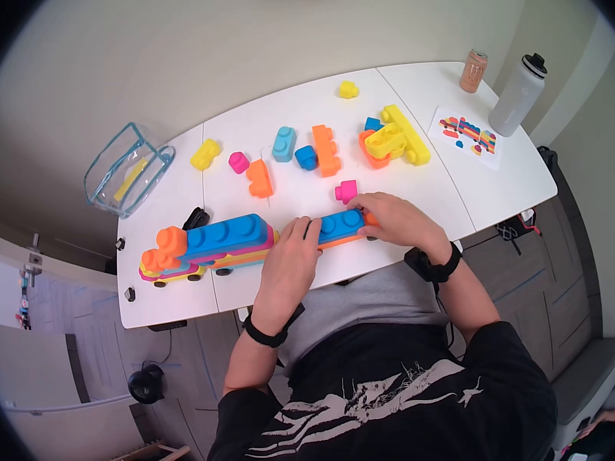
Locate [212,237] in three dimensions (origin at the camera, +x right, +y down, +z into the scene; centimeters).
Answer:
(-14.6, 1.0, 34.3)

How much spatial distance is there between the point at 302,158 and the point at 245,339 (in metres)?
0.383

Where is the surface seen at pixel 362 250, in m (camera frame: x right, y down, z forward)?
(0.108, 0.039, 0.458)

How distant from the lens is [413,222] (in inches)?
12.69

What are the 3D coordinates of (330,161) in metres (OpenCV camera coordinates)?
(0.049, -0.149, 0.489)

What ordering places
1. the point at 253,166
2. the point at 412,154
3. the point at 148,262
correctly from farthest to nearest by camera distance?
the point at 253,166, the point at 412,154, the point at 148,262

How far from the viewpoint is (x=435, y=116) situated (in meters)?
0.523

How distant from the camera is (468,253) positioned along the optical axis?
105.7cm

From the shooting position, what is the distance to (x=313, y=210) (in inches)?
19.70

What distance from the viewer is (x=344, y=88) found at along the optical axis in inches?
22.37

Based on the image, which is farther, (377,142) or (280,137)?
(280,137)

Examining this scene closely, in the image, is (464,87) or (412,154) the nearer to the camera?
(412,154)

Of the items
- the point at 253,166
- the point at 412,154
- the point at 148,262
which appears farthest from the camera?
the point at 253,166

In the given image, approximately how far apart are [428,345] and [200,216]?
0.580 meters

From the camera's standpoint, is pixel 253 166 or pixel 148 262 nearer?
pixel 148 262

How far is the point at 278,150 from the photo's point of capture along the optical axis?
0.527 meters

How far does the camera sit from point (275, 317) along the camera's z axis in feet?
1.003

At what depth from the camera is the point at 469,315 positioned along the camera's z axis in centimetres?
31.1

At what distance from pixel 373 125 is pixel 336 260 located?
326 millimetres

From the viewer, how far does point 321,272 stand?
1.552 feet

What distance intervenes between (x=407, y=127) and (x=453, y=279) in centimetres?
36.3

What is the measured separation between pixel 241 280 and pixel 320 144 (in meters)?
0.346

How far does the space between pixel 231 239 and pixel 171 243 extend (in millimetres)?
99
